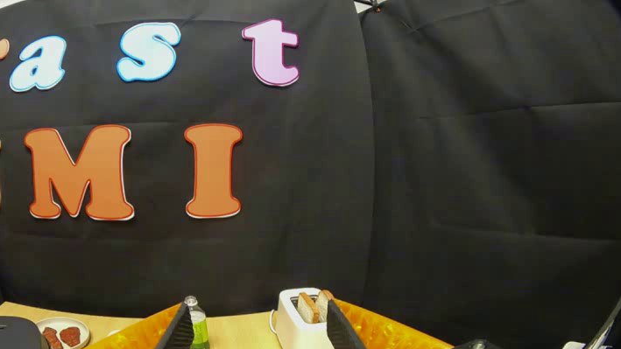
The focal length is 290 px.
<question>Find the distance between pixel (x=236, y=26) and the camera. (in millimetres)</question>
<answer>818 millimetres</answer>
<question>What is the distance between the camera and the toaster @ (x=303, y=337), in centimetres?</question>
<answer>51.8 centimetres</answer>
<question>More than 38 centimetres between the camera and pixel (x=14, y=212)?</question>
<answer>Yes</answer>
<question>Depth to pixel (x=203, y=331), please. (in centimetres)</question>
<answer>55.6 centimetres</answer>
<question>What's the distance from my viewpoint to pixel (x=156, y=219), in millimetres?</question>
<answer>731 millimetres</answer>
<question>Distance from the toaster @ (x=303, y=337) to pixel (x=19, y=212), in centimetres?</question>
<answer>93.5 centimetres</answer>
